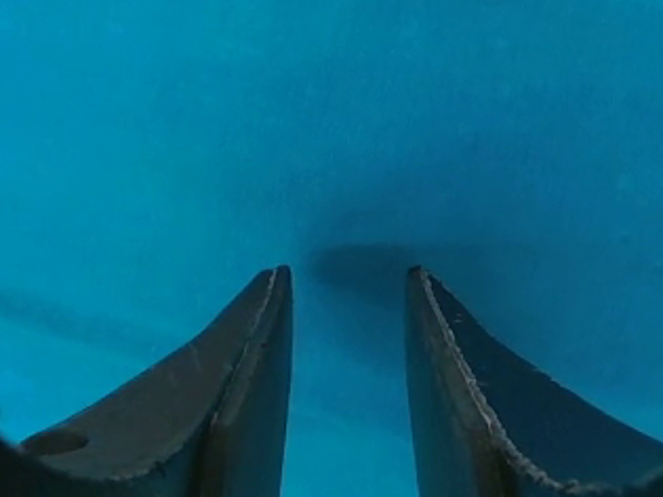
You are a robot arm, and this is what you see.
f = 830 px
(1) Estimate the distance between the camera and the spot at pixel (249, 104).
Solution: Close to 0.15 m.
(2) Estimate the distance between the camera and the spot at pixel (379, 70).
Solution: Roughly 0.15 m.
(3) For this image, is the camera closer to the spot at pixel (198, 297) or not, when compared with the spot at pixel (659, 161)?
Solution: No.
